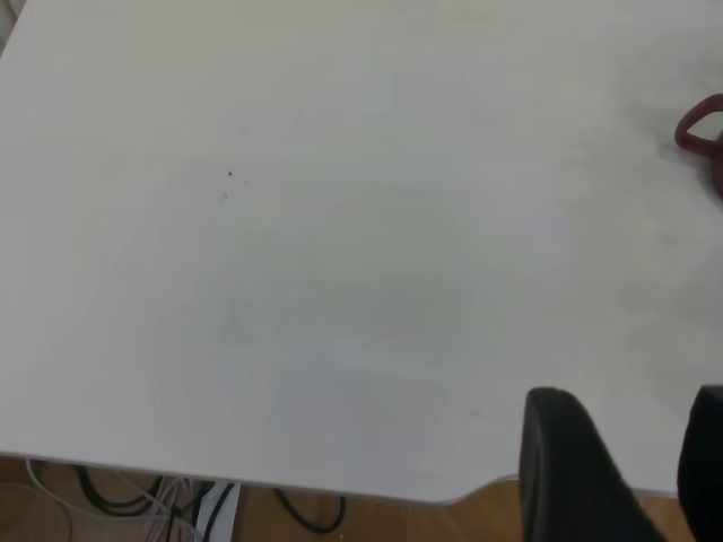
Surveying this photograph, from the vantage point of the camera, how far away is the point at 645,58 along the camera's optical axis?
624mm

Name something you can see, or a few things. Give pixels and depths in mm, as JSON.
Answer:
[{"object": "cup handle", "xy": [685, 129], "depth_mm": 552}]

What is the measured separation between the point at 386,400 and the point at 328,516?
0.910 m

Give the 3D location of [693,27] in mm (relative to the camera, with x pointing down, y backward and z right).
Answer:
(-231, -641, 297)

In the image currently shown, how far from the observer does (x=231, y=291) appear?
1.689 feet

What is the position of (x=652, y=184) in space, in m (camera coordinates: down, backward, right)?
(-0.077, -0.565, 0.229)

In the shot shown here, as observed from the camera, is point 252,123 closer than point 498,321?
No

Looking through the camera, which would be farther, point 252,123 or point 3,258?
point 252,123

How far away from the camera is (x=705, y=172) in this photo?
0.572 m

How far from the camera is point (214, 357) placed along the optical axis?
49.3cm

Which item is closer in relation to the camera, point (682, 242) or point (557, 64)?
point (682, 242)

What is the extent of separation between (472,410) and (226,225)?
9.20 inches

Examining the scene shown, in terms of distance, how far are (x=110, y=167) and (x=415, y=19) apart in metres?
0.300

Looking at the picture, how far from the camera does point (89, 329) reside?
499mm

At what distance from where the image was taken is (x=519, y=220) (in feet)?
1.798

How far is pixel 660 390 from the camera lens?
0.490 metres

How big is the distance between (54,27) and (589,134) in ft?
1.564

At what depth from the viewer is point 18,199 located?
0.544 metres
